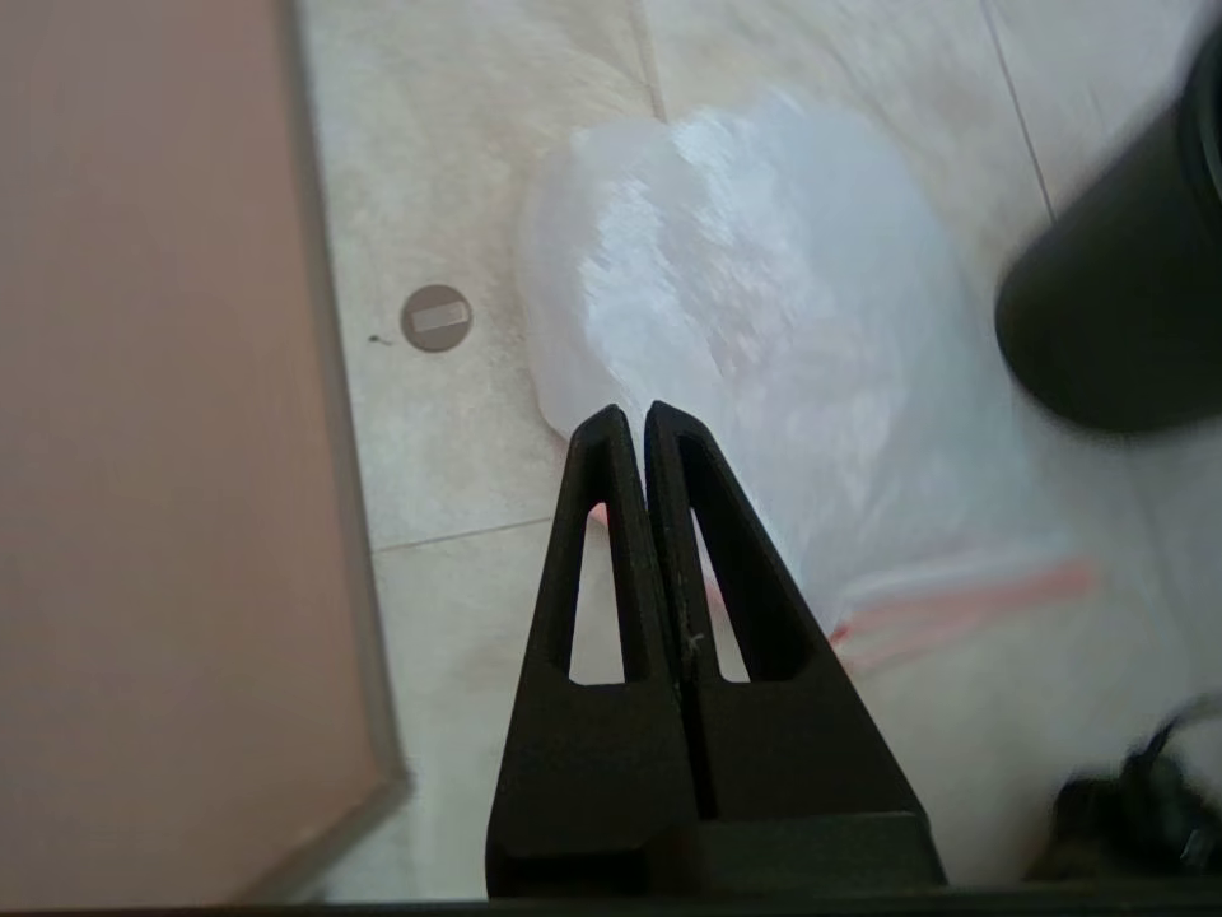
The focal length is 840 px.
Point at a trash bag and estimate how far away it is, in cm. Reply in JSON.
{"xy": [747, 291], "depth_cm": 53.9}
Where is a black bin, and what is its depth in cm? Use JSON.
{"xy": [1188, 301], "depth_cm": 44.0}
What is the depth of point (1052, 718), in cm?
62.5
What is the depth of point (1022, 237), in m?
0.71
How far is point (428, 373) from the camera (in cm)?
69.3
